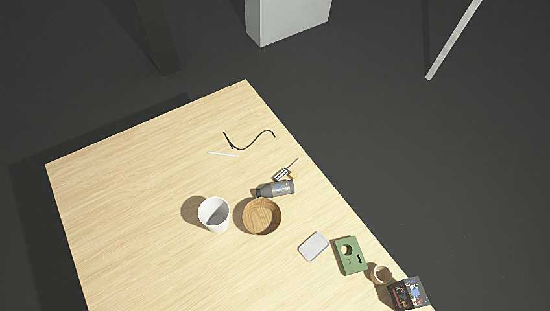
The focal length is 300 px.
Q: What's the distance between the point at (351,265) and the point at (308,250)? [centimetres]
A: 13.4 cm
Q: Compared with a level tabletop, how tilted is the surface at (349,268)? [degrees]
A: 1°
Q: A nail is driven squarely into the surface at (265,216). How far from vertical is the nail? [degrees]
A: 0°
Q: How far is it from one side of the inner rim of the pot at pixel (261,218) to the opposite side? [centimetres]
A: 11.8 cm
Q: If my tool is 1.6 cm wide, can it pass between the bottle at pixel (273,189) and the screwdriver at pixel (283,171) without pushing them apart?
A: no
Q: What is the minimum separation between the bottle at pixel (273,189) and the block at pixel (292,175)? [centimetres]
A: 1.2 cm
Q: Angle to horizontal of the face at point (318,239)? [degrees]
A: 1°
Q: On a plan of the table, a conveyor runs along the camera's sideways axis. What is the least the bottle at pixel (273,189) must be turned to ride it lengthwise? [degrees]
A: 13°
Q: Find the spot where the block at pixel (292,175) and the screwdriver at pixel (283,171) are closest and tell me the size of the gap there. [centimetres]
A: 0.9 cm
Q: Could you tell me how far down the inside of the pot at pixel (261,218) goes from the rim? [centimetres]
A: 4.8 cm
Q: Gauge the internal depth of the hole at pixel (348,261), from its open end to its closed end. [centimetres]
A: 0.4 cm
